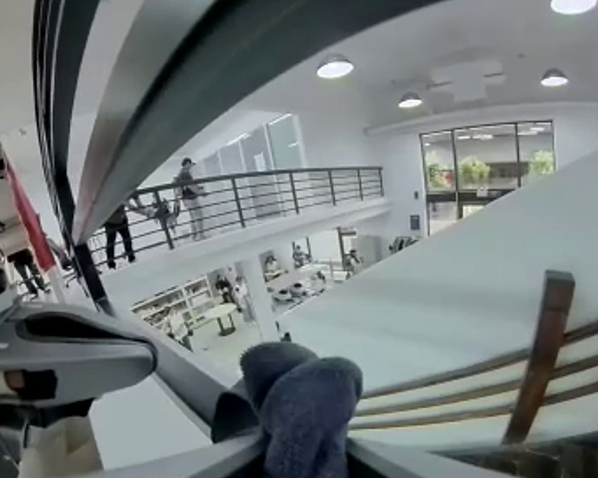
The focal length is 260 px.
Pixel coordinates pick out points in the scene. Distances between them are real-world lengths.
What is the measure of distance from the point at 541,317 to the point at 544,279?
18.9cm

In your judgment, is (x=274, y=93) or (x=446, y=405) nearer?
(x=446, y=405)

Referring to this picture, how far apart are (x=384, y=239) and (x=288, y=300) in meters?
4.055

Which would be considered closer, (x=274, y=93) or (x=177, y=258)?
(x=177, y=258)

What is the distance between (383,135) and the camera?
709.5 cm

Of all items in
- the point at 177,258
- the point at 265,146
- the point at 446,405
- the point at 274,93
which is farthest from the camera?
the point at 265,146

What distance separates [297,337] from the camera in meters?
2.446

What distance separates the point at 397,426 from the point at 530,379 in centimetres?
118.9

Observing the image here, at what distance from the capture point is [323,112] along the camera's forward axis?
5741 mm

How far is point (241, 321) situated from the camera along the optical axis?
23.313ft

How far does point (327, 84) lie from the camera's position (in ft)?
17.669

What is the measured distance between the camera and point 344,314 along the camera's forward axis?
196.8 centimetres

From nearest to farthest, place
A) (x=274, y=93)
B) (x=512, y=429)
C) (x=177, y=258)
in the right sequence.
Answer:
(x=512, y=429)
(x=177, y=258)
(x=274, y=93)

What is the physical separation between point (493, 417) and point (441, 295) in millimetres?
896

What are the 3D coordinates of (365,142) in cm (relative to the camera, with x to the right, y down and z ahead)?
(173.2, -261.5, 703.4)

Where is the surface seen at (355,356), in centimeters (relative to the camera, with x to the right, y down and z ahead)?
(46.0, 94.1, 195.8)

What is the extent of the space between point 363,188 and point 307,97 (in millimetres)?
2738

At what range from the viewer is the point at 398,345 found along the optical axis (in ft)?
5.422

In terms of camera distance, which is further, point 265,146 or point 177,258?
point 265,146

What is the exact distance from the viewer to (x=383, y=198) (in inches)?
280.19

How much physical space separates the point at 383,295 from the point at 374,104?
21.131ft

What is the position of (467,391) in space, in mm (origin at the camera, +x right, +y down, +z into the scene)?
(1075, 909, 1284)

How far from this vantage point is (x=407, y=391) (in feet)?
5.296
